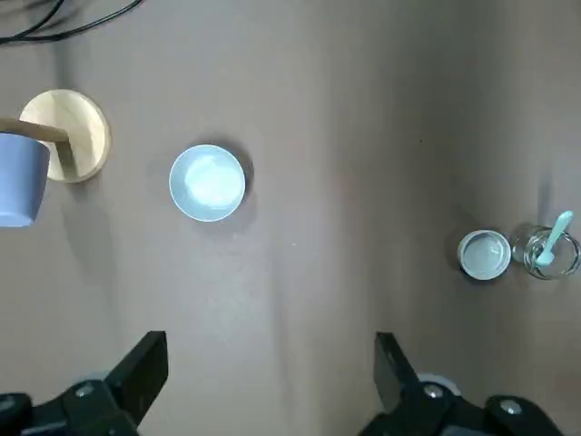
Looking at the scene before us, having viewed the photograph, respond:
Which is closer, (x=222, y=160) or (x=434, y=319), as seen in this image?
(x=222, y=160)

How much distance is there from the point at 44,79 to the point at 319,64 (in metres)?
0.45

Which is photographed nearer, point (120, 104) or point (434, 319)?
point (120, 104)

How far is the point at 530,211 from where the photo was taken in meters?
0.59

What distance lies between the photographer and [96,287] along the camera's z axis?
61.8 cm

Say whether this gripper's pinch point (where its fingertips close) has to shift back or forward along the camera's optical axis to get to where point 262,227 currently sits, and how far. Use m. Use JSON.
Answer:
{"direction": "forward", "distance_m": 0.446}

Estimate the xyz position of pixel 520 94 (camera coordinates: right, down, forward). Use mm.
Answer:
(373, -209, 570)

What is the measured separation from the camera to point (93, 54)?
1.868 ft

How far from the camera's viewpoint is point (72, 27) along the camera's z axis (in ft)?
1.85

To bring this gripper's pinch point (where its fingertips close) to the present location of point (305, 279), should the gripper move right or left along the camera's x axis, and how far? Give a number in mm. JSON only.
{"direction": "right", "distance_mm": 31}

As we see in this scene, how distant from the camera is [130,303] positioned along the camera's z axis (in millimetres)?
621

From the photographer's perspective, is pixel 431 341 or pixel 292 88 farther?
pixel 431 341

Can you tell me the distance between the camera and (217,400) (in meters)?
0.64

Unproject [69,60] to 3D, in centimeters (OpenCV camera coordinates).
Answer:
(-36.4, -26.6, 57.1)

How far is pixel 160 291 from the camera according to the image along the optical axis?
2.027 ft

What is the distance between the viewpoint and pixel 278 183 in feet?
1.94

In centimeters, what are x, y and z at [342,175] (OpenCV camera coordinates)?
(8.5, -7.9, 59.0)

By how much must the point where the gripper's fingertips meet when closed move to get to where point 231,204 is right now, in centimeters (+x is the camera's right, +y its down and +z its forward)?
(-9.1, -8.1, 42.9)

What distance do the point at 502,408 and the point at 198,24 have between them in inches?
24.88

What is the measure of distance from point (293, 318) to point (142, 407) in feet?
1.70

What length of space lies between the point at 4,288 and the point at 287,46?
0.65 m

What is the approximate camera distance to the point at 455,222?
59.8cm

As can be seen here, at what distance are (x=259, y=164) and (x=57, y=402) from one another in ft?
1.68

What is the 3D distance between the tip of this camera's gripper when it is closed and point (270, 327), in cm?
48.8

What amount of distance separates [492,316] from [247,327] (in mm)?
434
